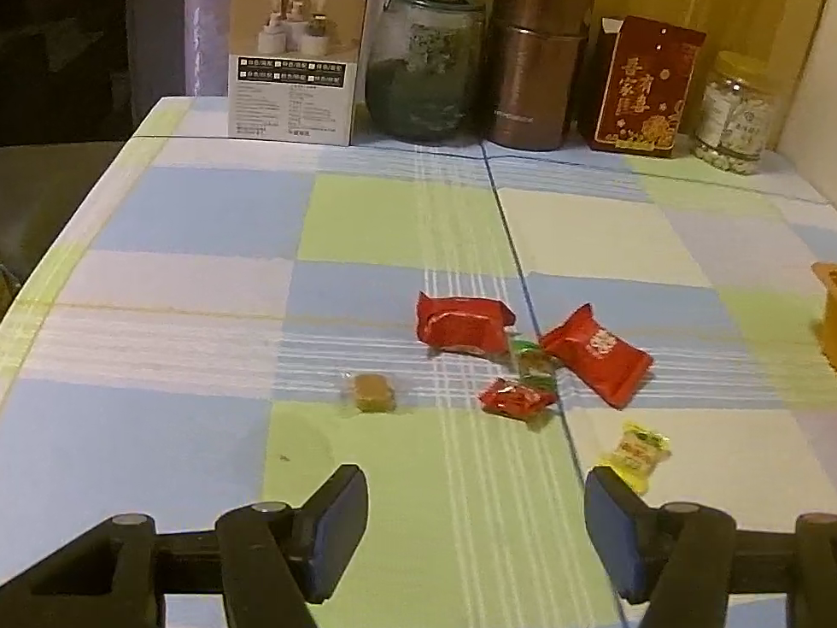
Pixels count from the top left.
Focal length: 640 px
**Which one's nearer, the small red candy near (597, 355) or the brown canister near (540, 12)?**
small red candy

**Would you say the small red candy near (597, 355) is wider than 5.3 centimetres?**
no

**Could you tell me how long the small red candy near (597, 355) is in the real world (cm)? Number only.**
6.5

